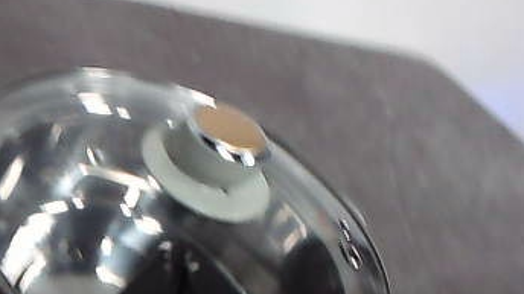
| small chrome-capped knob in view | 1 |
